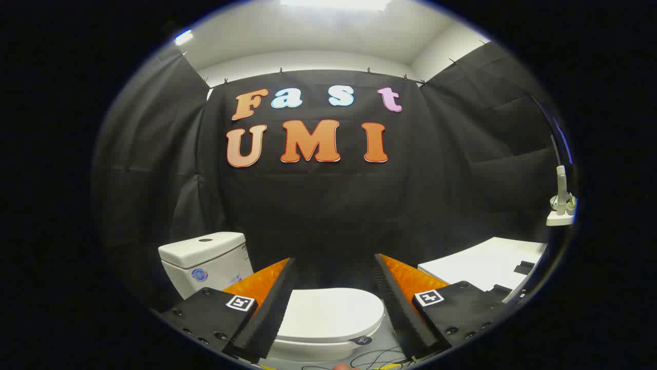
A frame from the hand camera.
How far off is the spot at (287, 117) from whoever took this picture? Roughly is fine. 1109 mm.
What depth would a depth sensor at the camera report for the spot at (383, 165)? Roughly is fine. 1159 mm.
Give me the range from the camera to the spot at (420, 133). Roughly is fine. 1192 mm.
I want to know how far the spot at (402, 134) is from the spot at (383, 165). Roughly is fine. 362 mm.
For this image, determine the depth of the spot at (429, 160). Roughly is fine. 1176 mm.
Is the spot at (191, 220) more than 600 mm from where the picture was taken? Yes.
